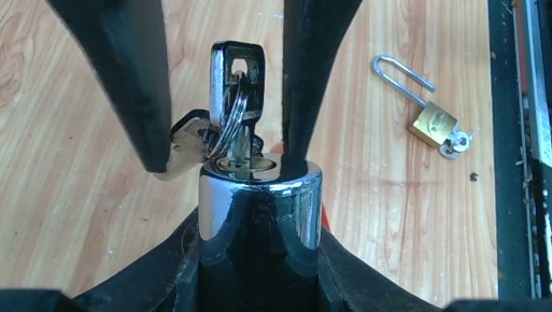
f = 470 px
the point at (9, 60) depth (inches): 12.9
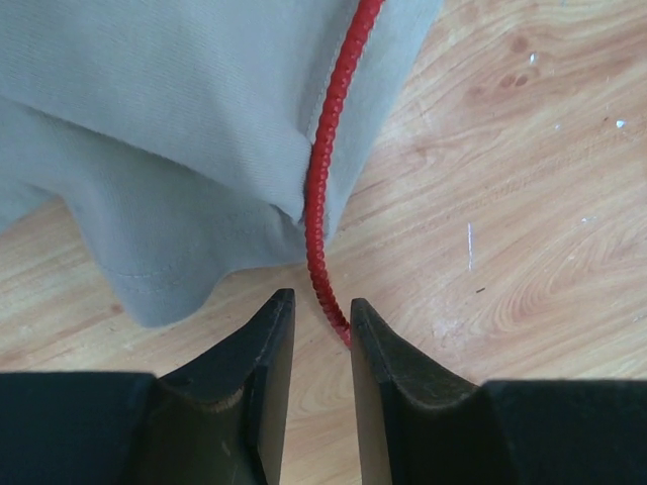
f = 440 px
the point at (452, 176) depth (inches): 6.1
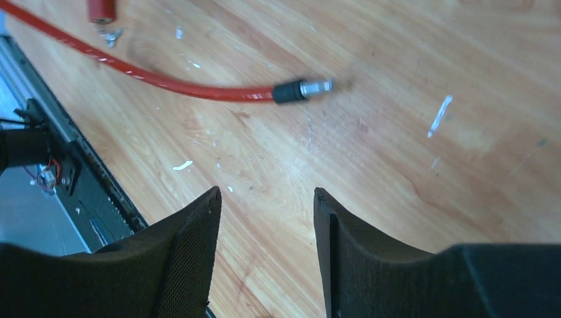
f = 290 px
the point at (354, 208) depth (inches): 8.5
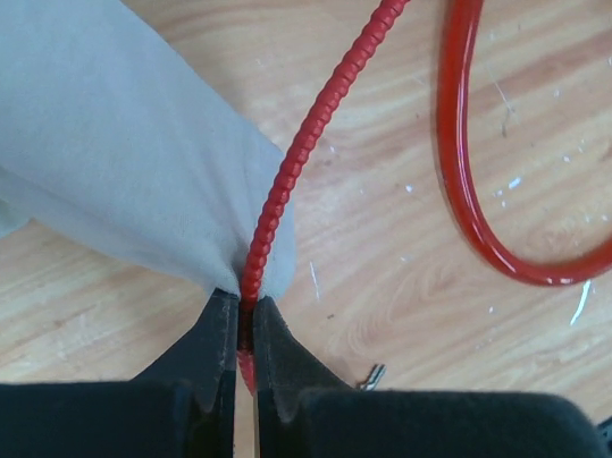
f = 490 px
the point at (501, 212) depth (inches): 11.9
